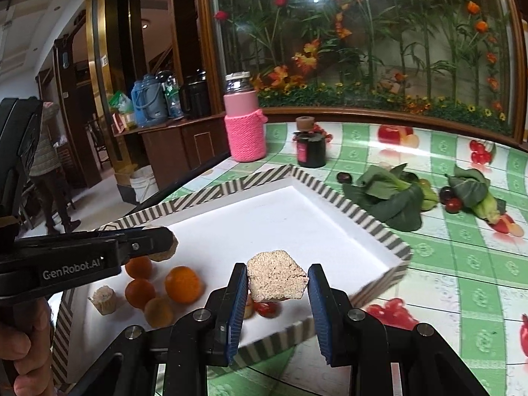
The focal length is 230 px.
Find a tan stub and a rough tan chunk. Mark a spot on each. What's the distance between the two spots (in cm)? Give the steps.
Tan stub: pixel (103, 299), depth ≈ 17.7 cm
Rough tan chunk: pixel (276, 278), depth ≈ 11.7 cm
Difference across the image ≈ 18.1 cm
Depth difference = 17.7 - 11.7 = 6.0 cm
Total distance = √(difference across the image² + depth difference²) = √(18.1² + 6.0²) = 19.1 cm
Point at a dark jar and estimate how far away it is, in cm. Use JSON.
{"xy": [311, 148], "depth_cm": 40.4}
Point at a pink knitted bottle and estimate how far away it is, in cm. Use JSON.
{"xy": [245, 132], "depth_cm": 44.2}
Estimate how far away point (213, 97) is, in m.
1.26
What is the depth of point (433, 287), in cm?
17.5
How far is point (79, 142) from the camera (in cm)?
239.5
